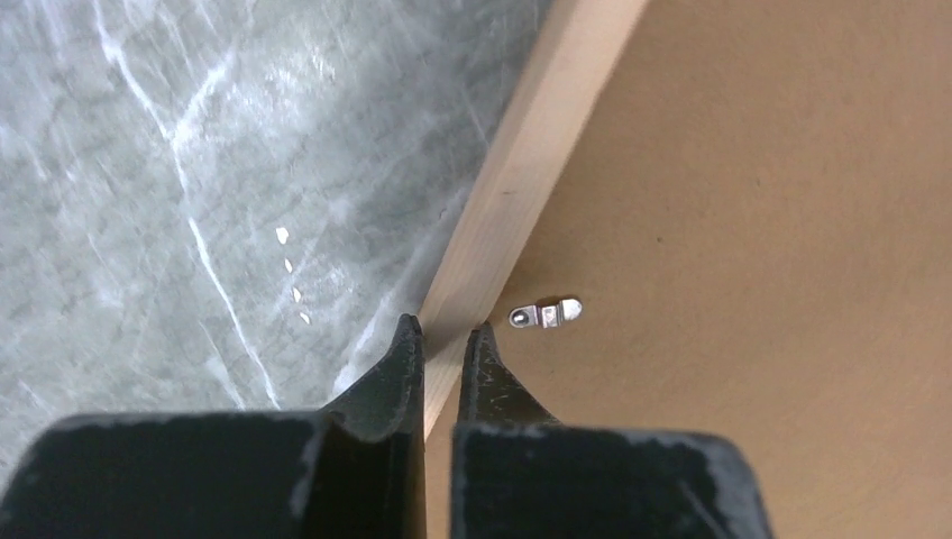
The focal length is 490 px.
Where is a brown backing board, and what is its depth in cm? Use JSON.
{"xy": [742, 235], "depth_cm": 15.5}
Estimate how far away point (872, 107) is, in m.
0.140
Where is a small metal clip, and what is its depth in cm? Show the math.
Position in the image: (533, 314)
Opposite edges: (510, 321), (582, 308)
Span in pixels = √((582 - 510)² + (321 - 308)²) = 73 px
Actual span ≈ 2.4 cm
Depth = focal length · actual span / span in pixels = 490 · 2.4 / 73 = 16.1 cm
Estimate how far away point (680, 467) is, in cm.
3.2
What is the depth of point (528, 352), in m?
0.166
